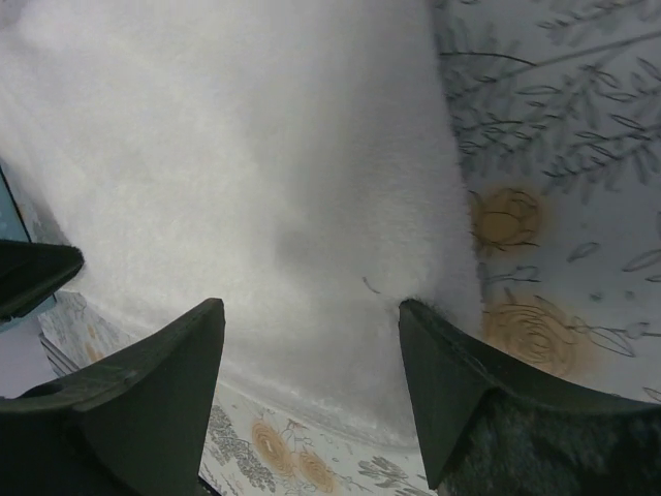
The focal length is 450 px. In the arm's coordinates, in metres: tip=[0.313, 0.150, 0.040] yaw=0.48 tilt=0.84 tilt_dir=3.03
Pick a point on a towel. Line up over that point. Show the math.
Towel: at (220, 133)
Where the gripper would land: (359, 277)
Offset right in the picture ~ -0.068 m
Offset up in the picture ~ 0.045 m
Picture right, in the arm's axes = (cos(yaw), sin(yaw)) = (cos(0.48), sin(0.48)) = (0.887, 0.462)
Picture up, in the arm's axes = (-sin(yaw), cos(yaw)) = (-0.462, 0.887)
Move = offset right * picture right + offset up * picture up = -0.068 * (0.887, 0.462) + 0.045 * (-0.462, 0.887) = (-0.081, 0.008) m
New position = tip + move = (0.313, 0.150) + (-0.081, 0.008) = (0.232, 0.158) m
Length of the move = sqrt((-0.081)**2 + 0.008**2) = 0.081 m
Lined up already (within 0.02 m)? 0.081 >= 0.02, so no
